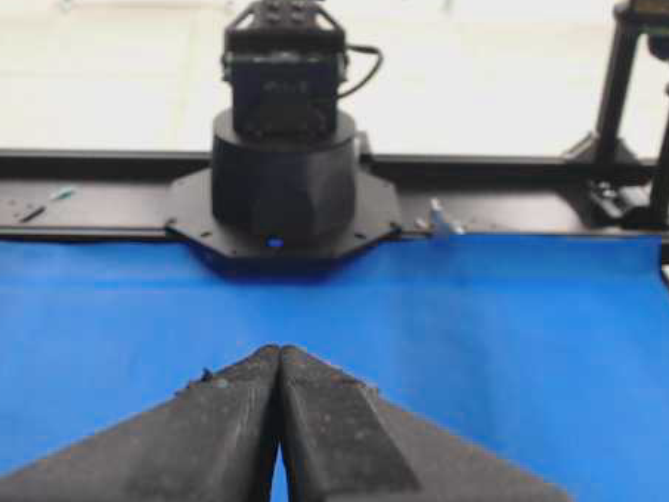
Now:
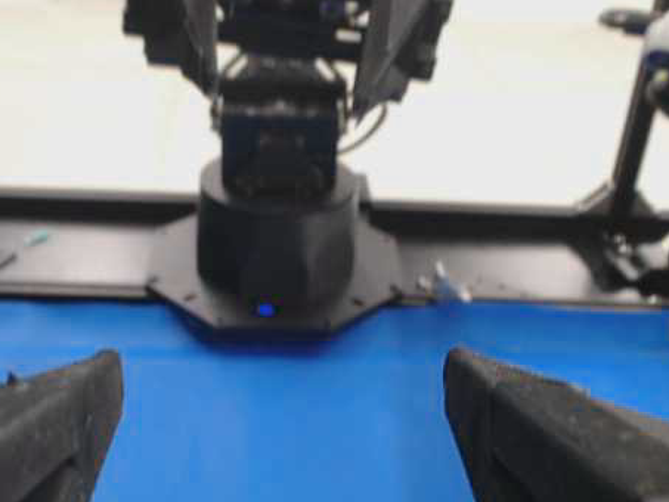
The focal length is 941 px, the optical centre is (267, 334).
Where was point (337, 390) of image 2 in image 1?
[342, 310]
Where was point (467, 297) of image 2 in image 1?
[461, 231]
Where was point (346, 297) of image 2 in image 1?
[349, 232]
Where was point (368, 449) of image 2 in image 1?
[371, 357]
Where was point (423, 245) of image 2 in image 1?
[421, 193]
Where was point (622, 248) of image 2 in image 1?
[606, 193]
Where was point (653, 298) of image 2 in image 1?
[634, 232]
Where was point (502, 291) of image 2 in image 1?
[495, 229]
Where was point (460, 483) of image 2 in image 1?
[454, 382]
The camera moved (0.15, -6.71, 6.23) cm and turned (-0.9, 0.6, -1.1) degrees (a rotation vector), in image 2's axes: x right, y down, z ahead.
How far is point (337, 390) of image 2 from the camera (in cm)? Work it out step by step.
Match in image 1: (342, 310)
Lens distortion: small
With the camera's turn undone = (342, 310) rotated by (0.9, -0.6, 1.1) degrees = (333, 297)
Shift in y = 297 - 390 = -93 px
Pixels from centre = 297 - 334 = -37 px
Depth = (focal length · move down - pixels from centre · move ahead) / shift = (941 · (-6.71) - (-37) · 6.23) / (-93) = (-6314.11 - (-230.51)) / (-93) = -6083.6 / (-93) = 65.4 cm
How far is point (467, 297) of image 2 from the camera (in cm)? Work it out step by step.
Match in image 1: (461, 231)
Lens distortion: small
With the camera's turn undone = (461, 231) rotated by (0.9, -0.6, 1.1) degrees = (453, 220)
Shift in y = 220 - 297 = -77 px
Pixels from centre = 220 - 334 = -114 px
Depth = (focal length · move down - pixels from centre · move ahead) / shift = (941 · (-6.71) - (-114) · 6.23) / (-77) = (-6314.11 - (-710.22)) / (-77) = -5603.89 / (-77) = 72.8 cm
